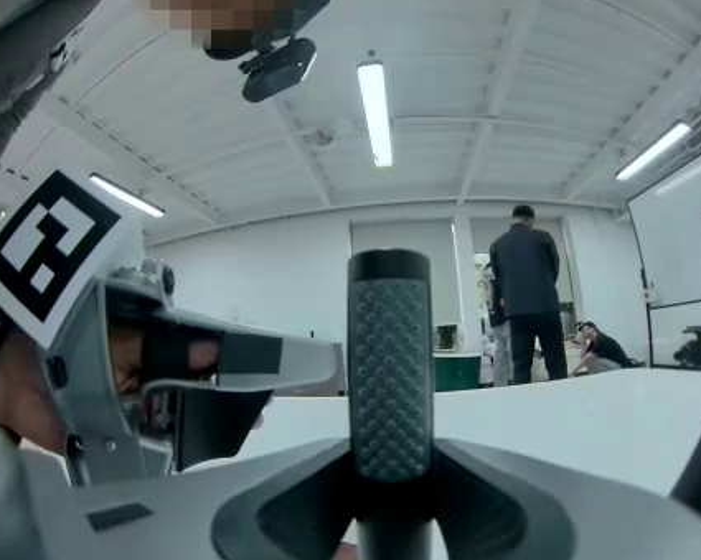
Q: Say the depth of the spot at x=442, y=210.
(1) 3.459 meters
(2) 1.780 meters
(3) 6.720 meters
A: 1
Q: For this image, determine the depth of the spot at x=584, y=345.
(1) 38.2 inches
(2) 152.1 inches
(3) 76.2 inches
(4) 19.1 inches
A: 3
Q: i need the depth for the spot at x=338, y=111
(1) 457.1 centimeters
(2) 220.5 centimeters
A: 2
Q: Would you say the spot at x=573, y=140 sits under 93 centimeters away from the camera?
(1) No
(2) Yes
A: 1
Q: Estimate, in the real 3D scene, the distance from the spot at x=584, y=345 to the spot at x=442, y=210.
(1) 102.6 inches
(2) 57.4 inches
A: 1
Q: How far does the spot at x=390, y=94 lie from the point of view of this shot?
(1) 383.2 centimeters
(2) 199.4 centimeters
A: 2
